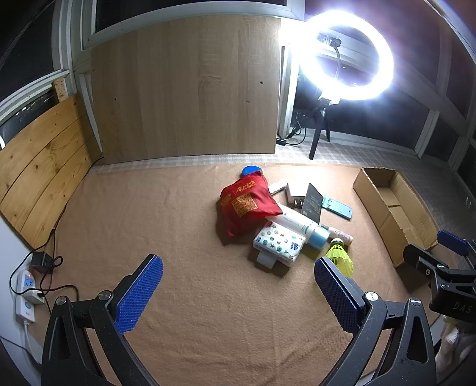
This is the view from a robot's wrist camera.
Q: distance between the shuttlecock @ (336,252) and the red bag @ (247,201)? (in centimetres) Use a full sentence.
The red bag @ (247,201) lies at a distance from the shuttlecock @ (336,252) of about 17.2 cm.
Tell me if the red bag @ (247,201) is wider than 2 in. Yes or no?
Yes
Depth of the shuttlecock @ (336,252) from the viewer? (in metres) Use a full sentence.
The range from the camera to the shuttlecock @ (336,252) is 0.252 m.
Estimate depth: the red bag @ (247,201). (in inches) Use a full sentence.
Relative to the camera, the red bag @ (247,201) sits at a depth of 12.3 in.
